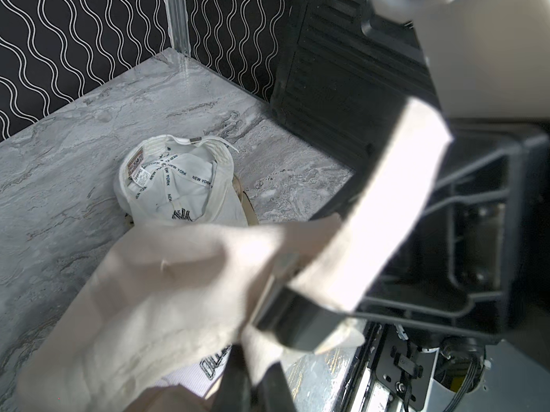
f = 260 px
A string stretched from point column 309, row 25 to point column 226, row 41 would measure 12 in.
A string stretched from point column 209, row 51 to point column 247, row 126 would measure 11 in.
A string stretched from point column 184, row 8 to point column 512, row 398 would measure 38 in.
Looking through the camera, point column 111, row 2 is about 21 in away.
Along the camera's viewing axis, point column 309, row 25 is 17 in out.
